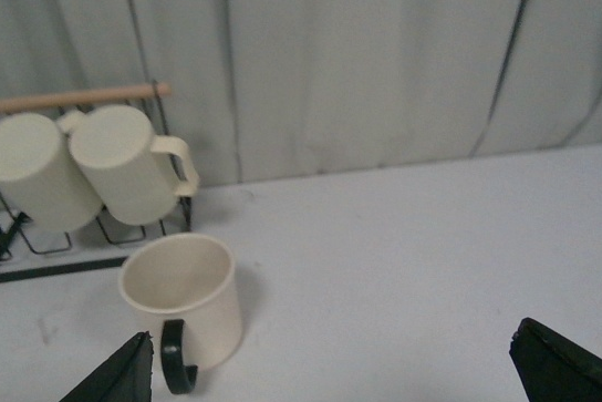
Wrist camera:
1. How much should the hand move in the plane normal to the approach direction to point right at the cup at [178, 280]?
Go 105 millimeters to the left and 180 millimeters down.
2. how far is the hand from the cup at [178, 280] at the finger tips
Around 340 millimeters, I'd say.
